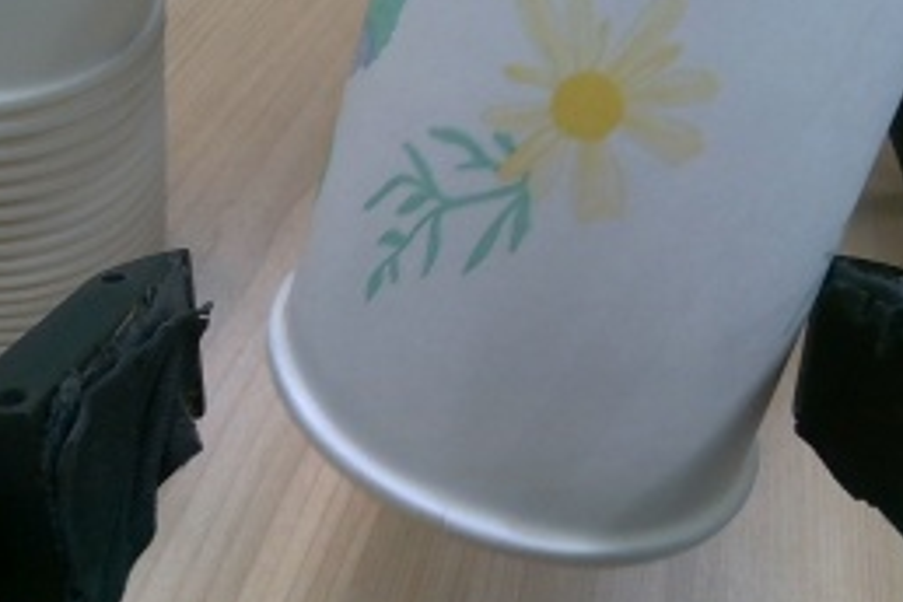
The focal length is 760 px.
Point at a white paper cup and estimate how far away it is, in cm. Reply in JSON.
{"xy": [649, 26], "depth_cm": 6.8}
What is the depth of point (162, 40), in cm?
15.2
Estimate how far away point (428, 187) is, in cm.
7.9
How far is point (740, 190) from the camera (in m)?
0.074
